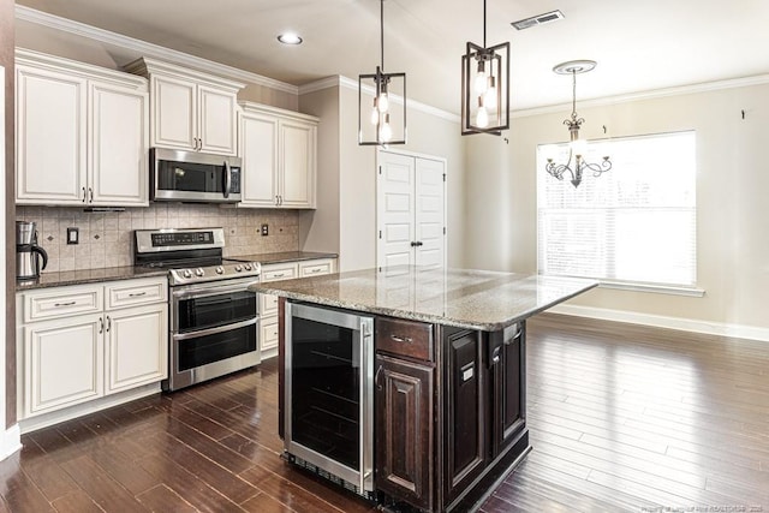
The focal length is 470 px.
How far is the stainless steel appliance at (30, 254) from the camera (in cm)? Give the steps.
Edge pixels: (30, 221), (31, 279)
Physical size ~ 37.9 cm
Size in the image = sqrt((31 - 30)**2 + (279 - 221)**2) = 58 px
Distance from the camera = focal length * physical size / size in the image = 470 * 37.9 / 58 = 307.1 cm
